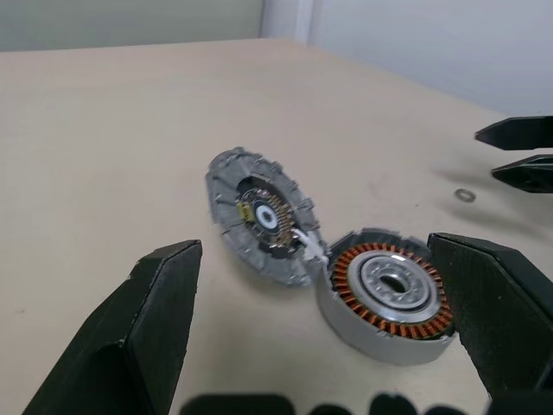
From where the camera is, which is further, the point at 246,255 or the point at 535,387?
the point at 246,255

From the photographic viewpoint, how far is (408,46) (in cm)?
85.5

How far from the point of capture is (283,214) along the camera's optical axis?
0.211 m

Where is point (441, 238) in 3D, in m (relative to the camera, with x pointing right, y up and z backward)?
(0.047, -0.008, -0.097)

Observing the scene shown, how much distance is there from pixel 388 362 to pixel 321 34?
3.372 ft

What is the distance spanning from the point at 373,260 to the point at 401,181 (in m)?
0.153

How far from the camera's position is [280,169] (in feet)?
0.758

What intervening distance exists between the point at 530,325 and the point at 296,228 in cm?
15.3

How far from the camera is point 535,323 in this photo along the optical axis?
2.43 inches

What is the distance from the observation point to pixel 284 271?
17.9 cm

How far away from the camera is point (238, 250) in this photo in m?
0.162

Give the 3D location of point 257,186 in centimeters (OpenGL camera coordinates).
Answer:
(-1.2, 1.4, -20.8)

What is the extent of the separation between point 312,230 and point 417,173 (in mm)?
201

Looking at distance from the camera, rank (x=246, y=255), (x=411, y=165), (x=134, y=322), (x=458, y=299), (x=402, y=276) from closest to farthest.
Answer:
(x=134, y=322) < (x=458, y=299) < (x=246, y=255) < (x=402, y=276) < (x=411, y=165)

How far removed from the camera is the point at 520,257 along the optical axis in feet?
0.240

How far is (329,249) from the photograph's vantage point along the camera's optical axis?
0.722 ft

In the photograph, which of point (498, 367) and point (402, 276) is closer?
point (498, 367)

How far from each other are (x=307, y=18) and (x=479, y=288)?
3.673ft

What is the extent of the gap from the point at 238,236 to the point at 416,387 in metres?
0.126

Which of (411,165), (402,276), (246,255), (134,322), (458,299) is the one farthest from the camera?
(411,165)

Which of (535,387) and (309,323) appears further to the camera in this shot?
(309,323)

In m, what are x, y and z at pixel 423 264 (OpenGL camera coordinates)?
(0.098, -0.036, -0.227)

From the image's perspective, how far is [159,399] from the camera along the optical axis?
0.068 m
